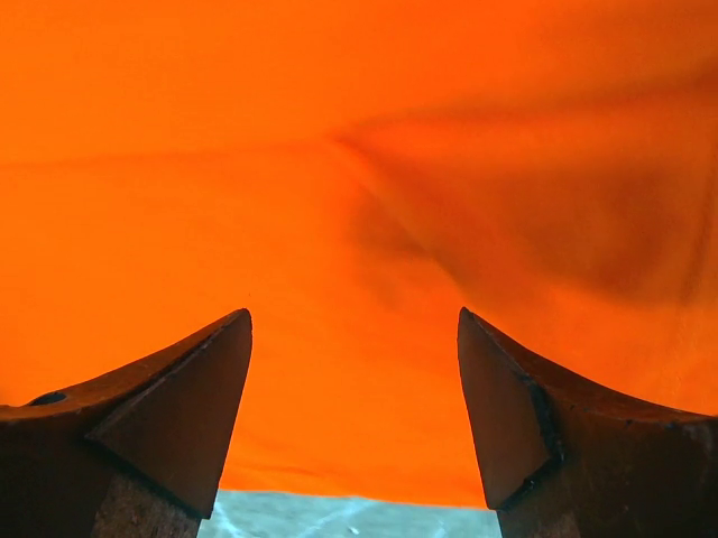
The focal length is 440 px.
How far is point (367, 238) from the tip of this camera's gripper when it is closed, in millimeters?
42

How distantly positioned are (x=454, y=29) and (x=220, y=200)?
10.8cm

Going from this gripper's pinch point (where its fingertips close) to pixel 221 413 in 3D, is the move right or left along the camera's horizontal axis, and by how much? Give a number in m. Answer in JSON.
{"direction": "left", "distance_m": 0.034}

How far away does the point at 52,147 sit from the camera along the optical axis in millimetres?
181

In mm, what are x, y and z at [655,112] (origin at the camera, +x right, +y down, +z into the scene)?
(92, -49, 139)

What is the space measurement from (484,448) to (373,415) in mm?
113

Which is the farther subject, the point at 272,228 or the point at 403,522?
the point at 403,522

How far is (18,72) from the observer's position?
0.553 ft

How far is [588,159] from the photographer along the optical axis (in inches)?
5.88

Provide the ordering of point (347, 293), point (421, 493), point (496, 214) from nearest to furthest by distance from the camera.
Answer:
point (496, 214) < point (347, 293) < point (421, 493)

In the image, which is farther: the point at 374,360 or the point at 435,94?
the point at 374,360

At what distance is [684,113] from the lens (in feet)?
0.453

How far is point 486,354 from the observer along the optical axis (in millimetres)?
110

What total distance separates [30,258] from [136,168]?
8.9 cm

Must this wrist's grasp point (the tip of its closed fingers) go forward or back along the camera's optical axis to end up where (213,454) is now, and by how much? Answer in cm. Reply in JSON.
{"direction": "back", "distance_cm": 3.7}

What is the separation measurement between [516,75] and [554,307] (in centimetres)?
9.0

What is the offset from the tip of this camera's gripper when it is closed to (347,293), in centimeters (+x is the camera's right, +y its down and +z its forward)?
(-0.4, -0.7, 4.2)

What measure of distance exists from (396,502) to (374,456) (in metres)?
0.040

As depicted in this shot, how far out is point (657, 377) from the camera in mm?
180

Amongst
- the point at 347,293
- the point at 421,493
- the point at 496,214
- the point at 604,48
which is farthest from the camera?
the point at 421,493

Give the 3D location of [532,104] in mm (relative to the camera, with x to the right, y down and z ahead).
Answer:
(54, -53, 144)

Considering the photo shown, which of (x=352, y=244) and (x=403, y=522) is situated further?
(x=403, y=522)

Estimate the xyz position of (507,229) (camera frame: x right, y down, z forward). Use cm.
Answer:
(5.3, -1.4, 16.6)

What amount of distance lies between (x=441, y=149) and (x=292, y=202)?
6.1cm

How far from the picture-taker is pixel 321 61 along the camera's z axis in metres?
0.147

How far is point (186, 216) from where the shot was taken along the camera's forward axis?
7.29 inches

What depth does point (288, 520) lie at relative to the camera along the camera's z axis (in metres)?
0.278
